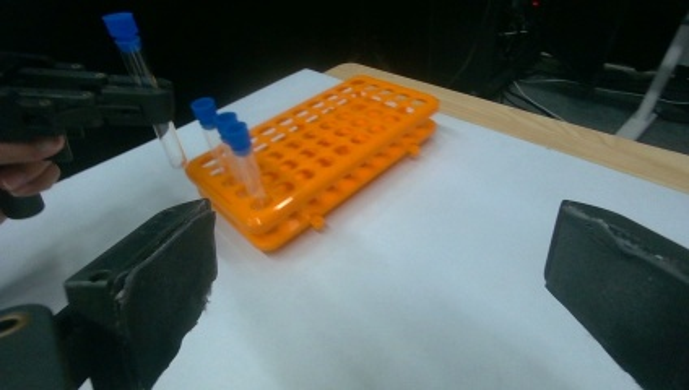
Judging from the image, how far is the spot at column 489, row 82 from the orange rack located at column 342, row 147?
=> 1485 millimetres
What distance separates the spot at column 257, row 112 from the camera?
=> 497 millimetres
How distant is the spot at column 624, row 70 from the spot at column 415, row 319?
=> 2129 millimetres
